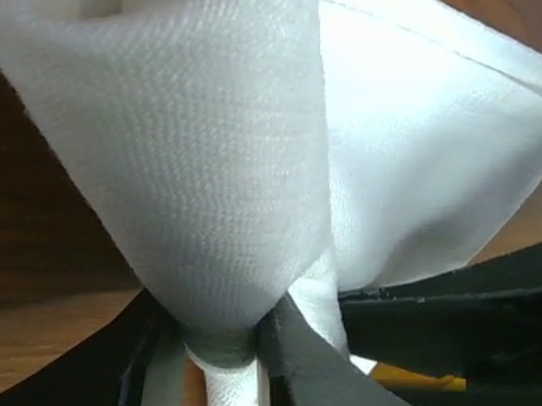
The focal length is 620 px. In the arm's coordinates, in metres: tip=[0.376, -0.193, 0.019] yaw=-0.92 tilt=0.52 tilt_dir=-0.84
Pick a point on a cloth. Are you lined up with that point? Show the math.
Cloth: pixel (273, 119)
Where the gripper would land: (203, 257)
Offset right in the image ≈ 0.000 m
Offset up in the image ≈ 0.066 m
Image right, in the arm's axes = (cos(yaw), sin(yaw)) = (cos(-0.92), sin(-0.92)) = (0.606, -0.796)
Image up, in the arm's axes = (-sin(yaw), cos(yaw)) = (0.796, 0.606)
Move = offset right × image right + offset up × image up = 0.000 × (0.606, -0.796) + 0.066 × (0.796, 0.606) = (0.053, 0.040) m
Target = tip + move = (0.376, -0.193) + (0.053, 0.040) = (0.429, -0.153) m
Distance to move = √(0.053² + 0.040²) = 0.066 m
Lined up (within 0.02 m)? 0.066 ≥ 0.02, so no
